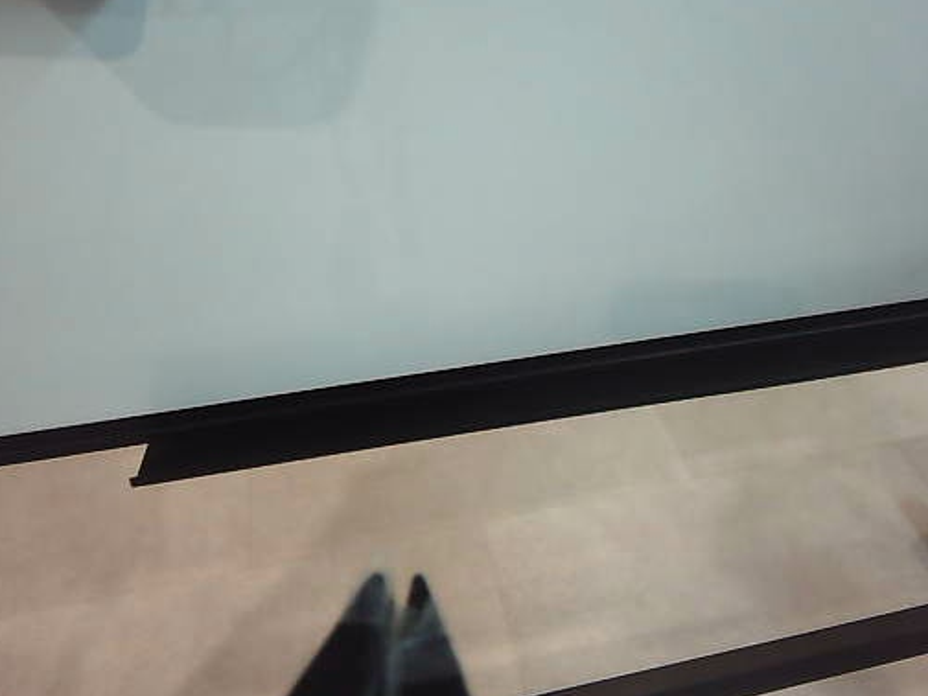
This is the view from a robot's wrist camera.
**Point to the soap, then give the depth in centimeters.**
not in the image

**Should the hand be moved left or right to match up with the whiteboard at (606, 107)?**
right

